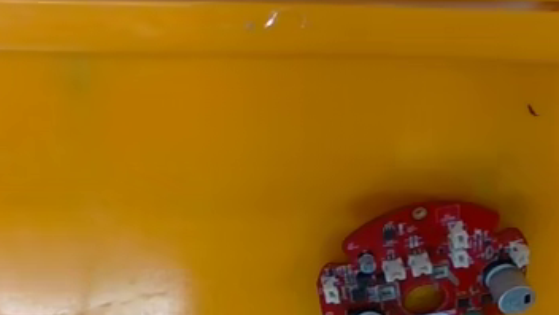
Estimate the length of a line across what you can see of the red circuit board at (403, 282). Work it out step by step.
Actual span ~ 8.9 cm
Edges: (319, 300), (527, 256)
Apparent span = sqrt((527 - 319)**2 + (300 - 256)**2) = 213 px
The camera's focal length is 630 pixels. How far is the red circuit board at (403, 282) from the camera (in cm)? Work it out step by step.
Depth = focal length * actual span / apparent span = 630 * 8.9 / 213 = 26.3 cm
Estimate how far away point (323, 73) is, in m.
0.243
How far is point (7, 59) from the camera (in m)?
0.235
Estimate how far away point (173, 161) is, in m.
0.255
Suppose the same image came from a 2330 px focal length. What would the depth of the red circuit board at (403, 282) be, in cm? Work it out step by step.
Depth = focal length * actual span / apparent span = 2330 * 8.9 / 213 = 97.4 cm
